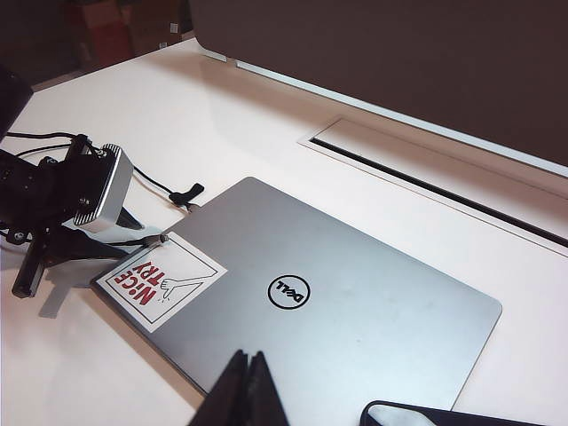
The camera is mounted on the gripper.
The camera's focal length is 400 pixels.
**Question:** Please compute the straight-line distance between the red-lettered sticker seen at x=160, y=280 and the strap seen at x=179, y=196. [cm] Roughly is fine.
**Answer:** around 14 centimetres

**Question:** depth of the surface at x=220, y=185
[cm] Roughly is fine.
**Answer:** around 55 centimetres

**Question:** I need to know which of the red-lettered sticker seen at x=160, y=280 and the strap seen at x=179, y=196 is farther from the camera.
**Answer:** the strap

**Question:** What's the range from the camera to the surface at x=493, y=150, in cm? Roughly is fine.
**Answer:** around 60 centimetres

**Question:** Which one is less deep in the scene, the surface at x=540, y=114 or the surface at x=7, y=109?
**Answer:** the surface at x=7, y=109

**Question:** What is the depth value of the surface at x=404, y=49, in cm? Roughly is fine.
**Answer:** around 58 centimetres

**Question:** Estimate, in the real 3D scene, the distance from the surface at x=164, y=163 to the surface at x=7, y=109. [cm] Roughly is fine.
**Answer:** around 28 centimetres

